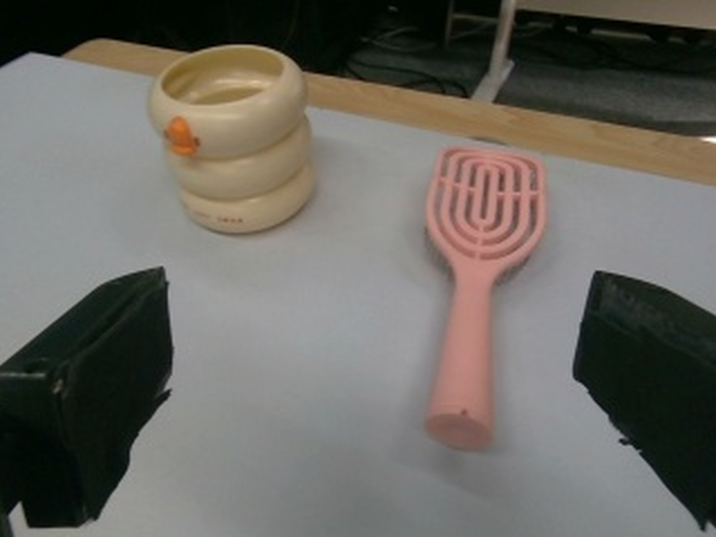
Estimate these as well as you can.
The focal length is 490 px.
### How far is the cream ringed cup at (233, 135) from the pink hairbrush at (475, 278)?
Approx. 16.2 cm

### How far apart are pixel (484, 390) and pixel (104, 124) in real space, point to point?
Approx. 42.2 cm

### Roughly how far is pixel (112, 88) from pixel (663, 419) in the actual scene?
Approx. 56.1 cm

